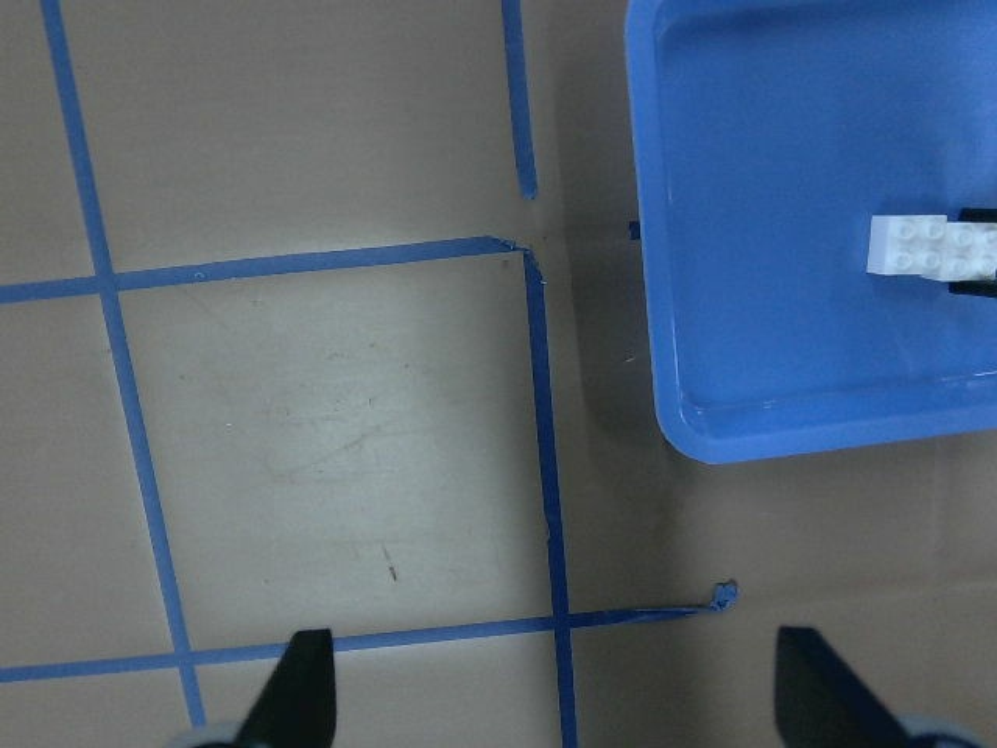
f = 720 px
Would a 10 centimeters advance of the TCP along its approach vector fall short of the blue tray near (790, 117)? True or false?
true

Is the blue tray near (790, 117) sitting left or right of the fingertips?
right

